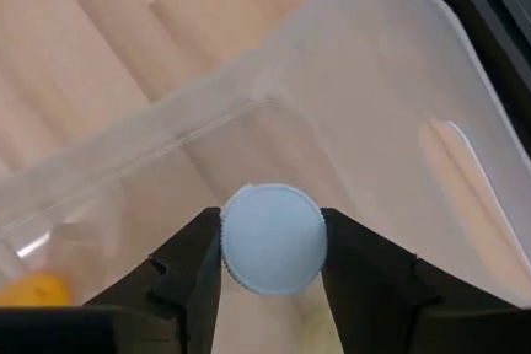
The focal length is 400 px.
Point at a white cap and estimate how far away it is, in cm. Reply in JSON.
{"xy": [273, 231], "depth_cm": 9.4}
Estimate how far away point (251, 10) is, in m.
0.167
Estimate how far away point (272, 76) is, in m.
0.166
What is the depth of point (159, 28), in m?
0.160
